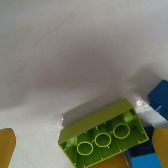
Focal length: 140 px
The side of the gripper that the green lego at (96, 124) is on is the right.
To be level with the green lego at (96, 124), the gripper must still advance 1 cm.
